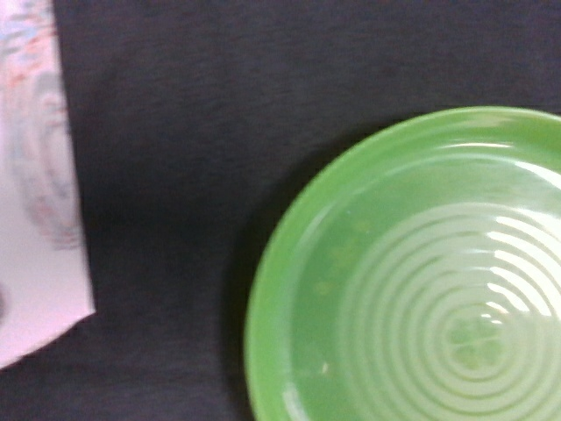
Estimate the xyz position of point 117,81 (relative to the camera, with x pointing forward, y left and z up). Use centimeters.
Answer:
(22.4, 6.9, 5.4)

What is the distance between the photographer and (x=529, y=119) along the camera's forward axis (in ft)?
0.697

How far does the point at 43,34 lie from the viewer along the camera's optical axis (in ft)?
0.735

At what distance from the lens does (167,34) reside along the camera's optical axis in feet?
0.734

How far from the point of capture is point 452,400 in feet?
0.733

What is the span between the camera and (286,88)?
0.224 meters

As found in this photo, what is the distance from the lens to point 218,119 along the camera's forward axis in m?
0.224

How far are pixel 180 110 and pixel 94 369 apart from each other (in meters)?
0.115

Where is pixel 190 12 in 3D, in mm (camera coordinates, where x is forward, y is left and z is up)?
(224, 38, 83)

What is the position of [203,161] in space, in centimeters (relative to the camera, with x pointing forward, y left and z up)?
(22.4, 3.3, 2.1)

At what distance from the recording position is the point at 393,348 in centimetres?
22.3

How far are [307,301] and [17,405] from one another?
0.130m

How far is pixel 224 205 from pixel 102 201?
0.169 ft

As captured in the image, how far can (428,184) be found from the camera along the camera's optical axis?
22.2cm

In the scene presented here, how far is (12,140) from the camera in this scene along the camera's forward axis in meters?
0.224

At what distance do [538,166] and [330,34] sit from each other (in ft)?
0.332

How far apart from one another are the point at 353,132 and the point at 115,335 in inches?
5.19

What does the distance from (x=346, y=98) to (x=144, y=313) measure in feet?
0.407
